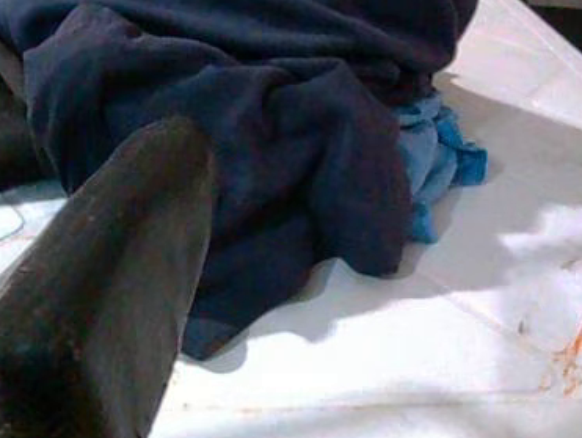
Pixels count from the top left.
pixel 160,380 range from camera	86 mm
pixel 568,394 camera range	212 mm
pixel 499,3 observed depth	641 mm
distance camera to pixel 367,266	247 mm
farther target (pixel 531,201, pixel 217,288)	pixel 531,201
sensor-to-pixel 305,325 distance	232 mm
